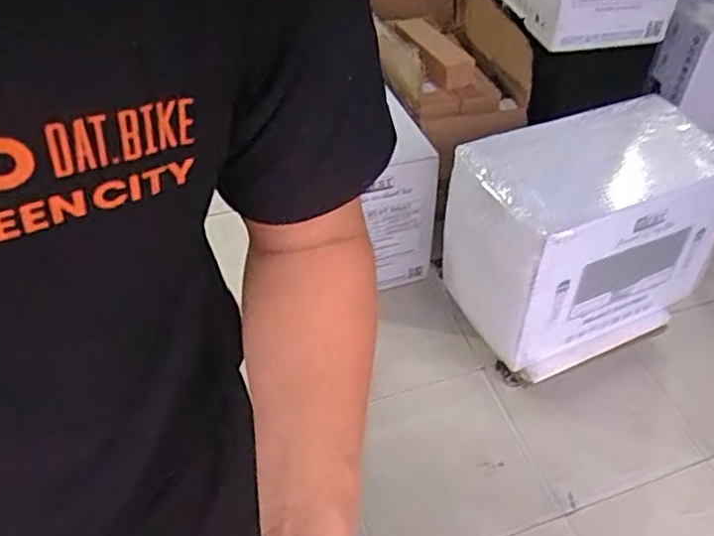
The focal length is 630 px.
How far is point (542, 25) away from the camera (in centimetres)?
149.2

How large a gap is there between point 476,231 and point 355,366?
3.230ft

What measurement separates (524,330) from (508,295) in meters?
0.080

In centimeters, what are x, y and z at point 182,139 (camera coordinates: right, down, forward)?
(-6.7, -5.0, 25.4)

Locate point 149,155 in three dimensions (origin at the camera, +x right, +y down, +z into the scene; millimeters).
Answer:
(-78, -43, 251)

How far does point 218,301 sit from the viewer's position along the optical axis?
1.451 ft

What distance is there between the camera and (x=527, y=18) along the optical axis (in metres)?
1.567

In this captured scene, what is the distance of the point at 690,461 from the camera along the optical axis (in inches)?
55.50

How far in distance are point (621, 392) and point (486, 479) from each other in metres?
0.412

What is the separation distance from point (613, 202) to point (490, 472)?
0.692m

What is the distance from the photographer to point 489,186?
123.8 centimetres

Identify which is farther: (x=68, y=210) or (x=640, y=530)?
(x=640, y=530)

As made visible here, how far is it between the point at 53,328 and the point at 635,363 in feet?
4.829

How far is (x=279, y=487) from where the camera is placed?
344mm

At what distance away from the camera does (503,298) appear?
51.72 inches

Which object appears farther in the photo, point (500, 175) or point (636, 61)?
point (636, 61)

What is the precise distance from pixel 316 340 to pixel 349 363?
2.6cm

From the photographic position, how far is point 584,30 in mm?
1456

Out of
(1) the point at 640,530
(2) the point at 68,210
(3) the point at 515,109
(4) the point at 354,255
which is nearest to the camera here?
(2) the point at 68,210

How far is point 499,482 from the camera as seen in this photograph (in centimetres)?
142.7

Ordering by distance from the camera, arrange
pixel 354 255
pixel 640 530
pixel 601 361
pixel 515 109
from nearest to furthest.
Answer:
pixel 354 255 < pixel 640 530 < pixel 601 361 < pixel 515 109

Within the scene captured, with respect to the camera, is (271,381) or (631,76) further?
(631,76)

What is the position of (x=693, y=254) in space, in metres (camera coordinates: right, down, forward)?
(0.777, -0.030, 1.378)
